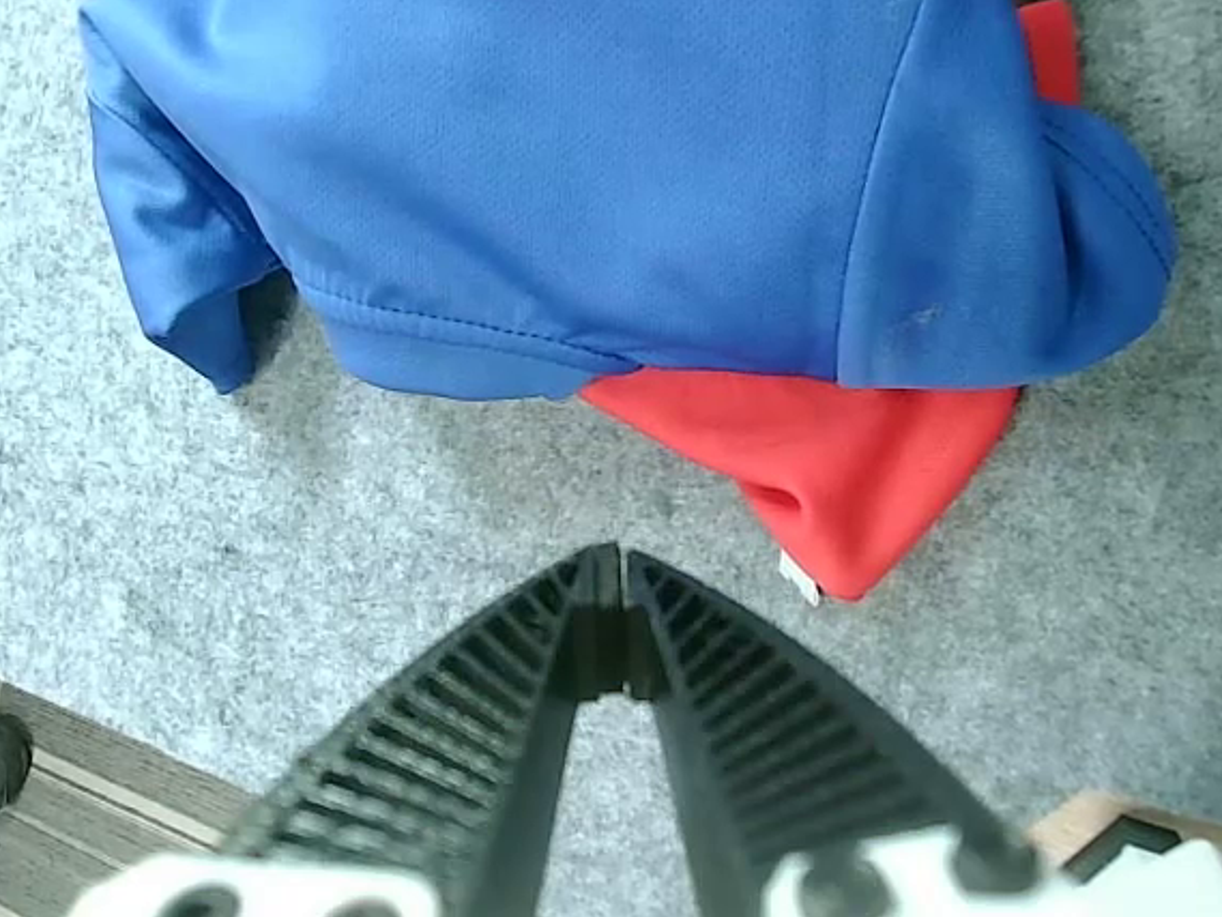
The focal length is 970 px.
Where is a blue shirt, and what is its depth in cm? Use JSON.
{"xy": [615, 129], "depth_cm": 19.8}
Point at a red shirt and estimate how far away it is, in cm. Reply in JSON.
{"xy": [870, 458], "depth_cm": 23.6}
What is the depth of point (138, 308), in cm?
28.1
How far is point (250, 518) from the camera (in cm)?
32.6
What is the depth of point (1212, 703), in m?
0.234
